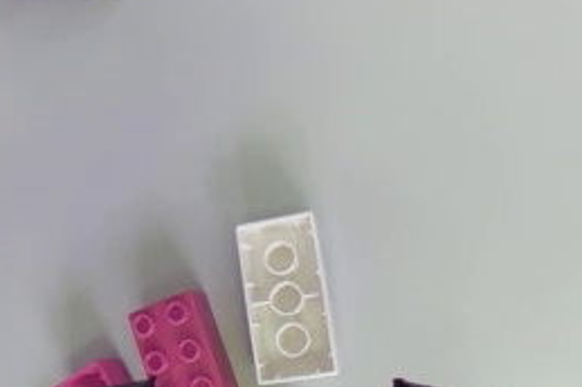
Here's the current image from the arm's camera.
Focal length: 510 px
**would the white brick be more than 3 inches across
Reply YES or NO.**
NO

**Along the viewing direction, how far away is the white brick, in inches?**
7.8 inches

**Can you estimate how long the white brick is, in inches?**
2.5 inches

